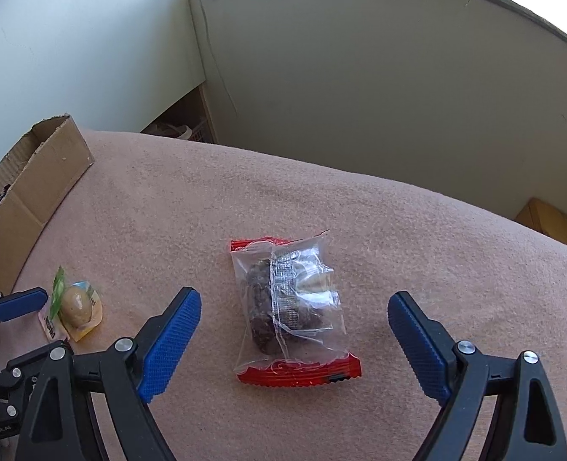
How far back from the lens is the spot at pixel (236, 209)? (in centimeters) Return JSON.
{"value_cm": 17}
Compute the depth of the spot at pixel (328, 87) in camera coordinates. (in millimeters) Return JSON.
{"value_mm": 504}
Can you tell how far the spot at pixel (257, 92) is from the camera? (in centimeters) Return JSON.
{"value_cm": 58}
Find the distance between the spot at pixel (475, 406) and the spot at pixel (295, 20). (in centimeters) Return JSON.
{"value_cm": 60}
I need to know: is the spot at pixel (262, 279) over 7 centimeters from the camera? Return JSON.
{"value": true}
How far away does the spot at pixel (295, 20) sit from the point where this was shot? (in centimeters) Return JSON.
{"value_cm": 40}
